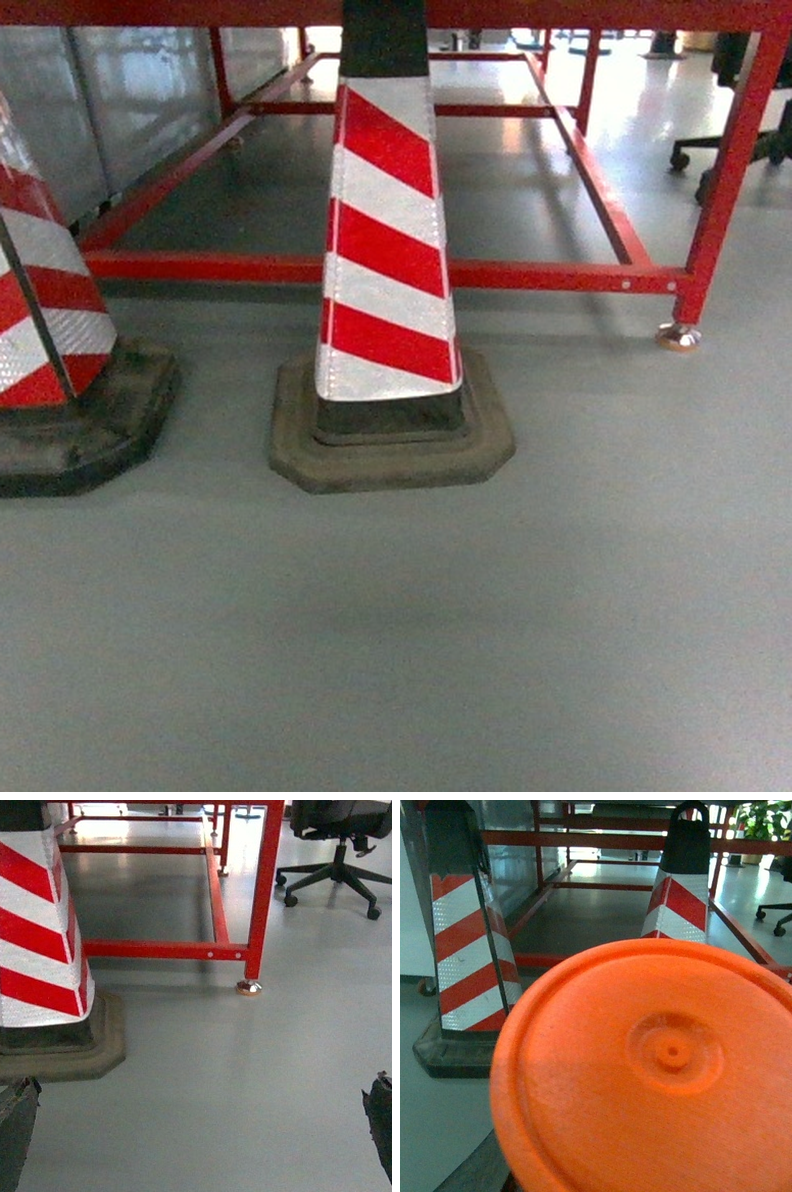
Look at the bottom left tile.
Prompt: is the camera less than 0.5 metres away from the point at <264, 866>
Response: no

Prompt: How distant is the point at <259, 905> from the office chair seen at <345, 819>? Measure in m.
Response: They're about 0.91 metres apart.

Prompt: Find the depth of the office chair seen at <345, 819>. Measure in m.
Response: Estimated at 1.75 metres.

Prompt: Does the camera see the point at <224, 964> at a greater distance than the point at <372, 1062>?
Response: yes

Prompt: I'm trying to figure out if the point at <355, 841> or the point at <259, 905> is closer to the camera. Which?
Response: the point at <259, 905>

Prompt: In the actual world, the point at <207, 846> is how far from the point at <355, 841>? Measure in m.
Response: It's about 0.81 metres.

